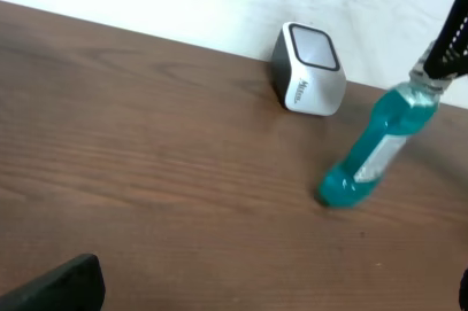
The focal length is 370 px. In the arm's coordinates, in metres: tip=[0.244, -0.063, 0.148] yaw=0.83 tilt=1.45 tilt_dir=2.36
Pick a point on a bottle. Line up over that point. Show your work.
Bottle: at (406, 108)
Where the gripper would land: below the image
Gap right in the image ≈ 0.118 m
Gap up in the image ≈ 0.213 m
Image right, in the arm's axes = (cos(yaw), sin(yaw)) = (cos(0.83), sin(0.83)) = (0.675, 0.738)
Image up, in the arm's axes = (-sin(yaw), cos(yaw)) = (-0.738, 0.675)
Move = gap right * image right + gap up * image up = 0.118 * (0.675, 0.738) + 0.213 * (-0.738, 0.675) = (-0.078, 0.231) m
Target = tip + move = (0.244, -0.063) + (-0.078, 0.231) = (0.166, 0.168) m
Distance to move = sqrt((-0.078)^2 + 0.231^2) = 0.244 m
Lined up to begin with (within 0.02 m)? 0.244 >= 0.02, so no
